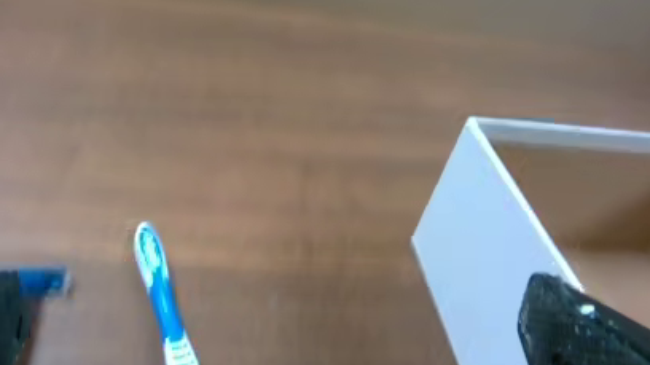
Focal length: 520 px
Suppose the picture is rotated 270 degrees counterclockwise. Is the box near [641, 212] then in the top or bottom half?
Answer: Bottom.
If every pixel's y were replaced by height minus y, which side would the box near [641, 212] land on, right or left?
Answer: Right.
